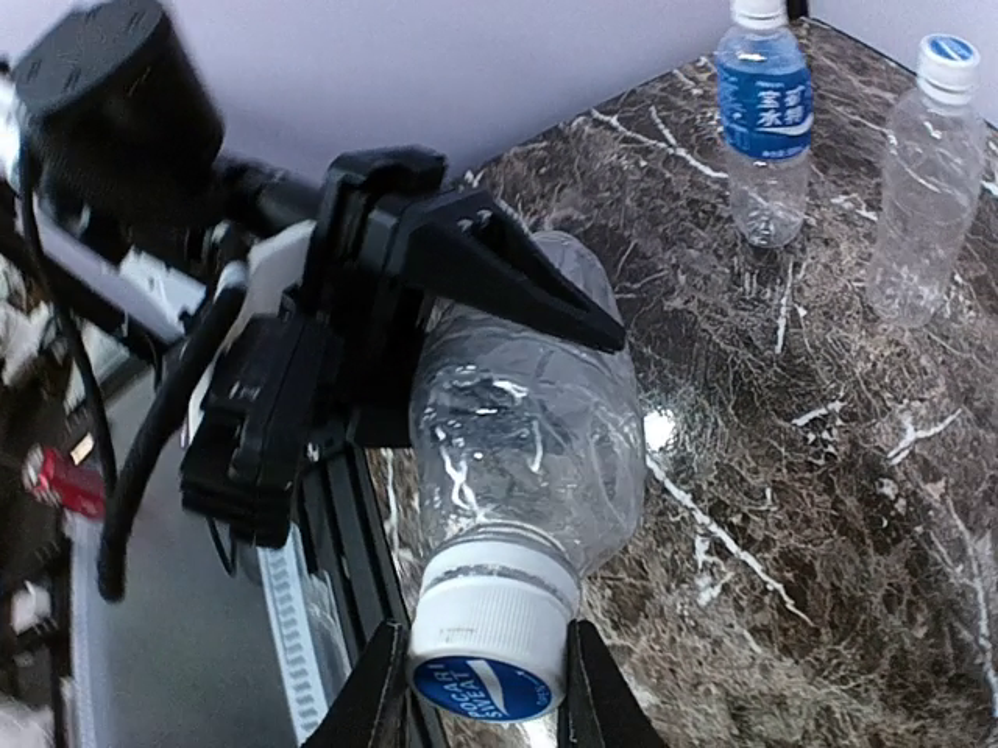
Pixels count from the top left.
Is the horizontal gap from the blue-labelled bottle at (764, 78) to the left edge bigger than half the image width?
Yes.
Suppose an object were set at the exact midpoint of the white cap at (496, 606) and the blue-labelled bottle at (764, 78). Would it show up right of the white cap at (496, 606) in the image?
Yes.
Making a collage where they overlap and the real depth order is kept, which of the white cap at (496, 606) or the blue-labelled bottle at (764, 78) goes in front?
The white cap.
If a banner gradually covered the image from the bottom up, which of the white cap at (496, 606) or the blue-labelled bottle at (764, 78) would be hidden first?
The white cap.
